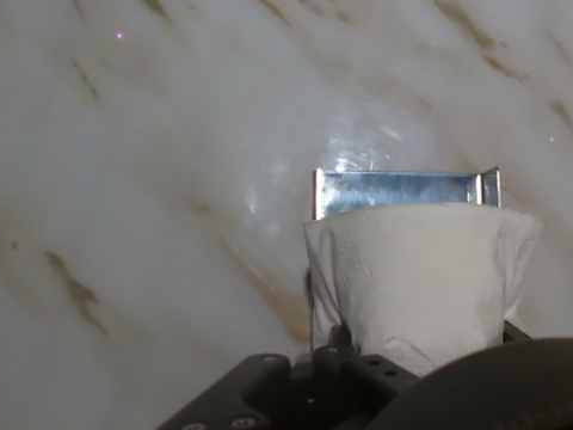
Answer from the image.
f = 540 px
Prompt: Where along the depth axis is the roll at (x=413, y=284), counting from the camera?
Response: 16.8 centimeters

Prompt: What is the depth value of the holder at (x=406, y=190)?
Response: 29.5 centimeters

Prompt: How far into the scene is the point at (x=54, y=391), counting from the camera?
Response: 30.3 centimeters

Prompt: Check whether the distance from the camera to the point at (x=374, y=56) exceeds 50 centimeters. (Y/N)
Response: N

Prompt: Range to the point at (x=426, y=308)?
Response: 16.5 centimeters

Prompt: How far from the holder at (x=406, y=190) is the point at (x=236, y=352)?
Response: 12.9 centimeters

